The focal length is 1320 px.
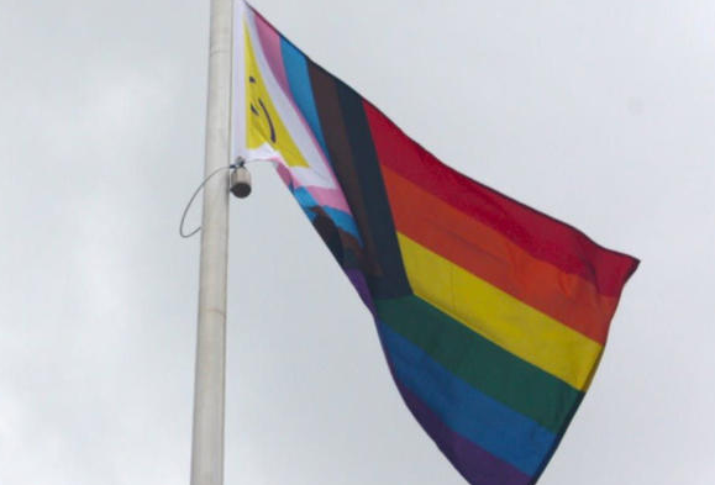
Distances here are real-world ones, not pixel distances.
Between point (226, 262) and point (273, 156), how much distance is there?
162cm

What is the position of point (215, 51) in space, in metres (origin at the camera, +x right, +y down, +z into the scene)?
(-1.37, -1.85, 12.74)

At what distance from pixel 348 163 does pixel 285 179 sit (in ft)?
4.76

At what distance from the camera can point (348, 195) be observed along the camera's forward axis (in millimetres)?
13284

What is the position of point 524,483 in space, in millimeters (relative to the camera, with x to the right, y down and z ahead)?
(1642, 2373, 13120)

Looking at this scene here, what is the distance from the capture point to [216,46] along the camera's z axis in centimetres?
1279

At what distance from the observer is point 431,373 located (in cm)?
1332

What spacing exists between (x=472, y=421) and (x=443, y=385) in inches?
17.9

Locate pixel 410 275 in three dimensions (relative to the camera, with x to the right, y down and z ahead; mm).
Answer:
(542, 340, 13523)

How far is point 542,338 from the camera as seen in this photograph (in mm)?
13877

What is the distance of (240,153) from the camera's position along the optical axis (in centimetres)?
1184

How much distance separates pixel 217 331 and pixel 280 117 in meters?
3.50

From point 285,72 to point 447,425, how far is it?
3.99 metres

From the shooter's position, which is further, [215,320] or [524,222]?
[524,222]

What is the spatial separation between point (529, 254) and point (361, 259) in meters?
2.24

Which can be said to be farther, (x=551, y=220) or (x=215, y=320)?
(x=551, y=220)

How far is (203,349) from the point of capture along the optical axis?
10249mm

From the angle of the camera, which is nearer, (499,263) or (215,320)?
(215,320)

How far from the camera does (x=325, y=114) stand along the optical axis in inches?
537

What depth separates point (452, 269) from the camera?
13930 millimetres

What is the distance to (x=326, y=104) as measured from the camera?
1369 centimetres
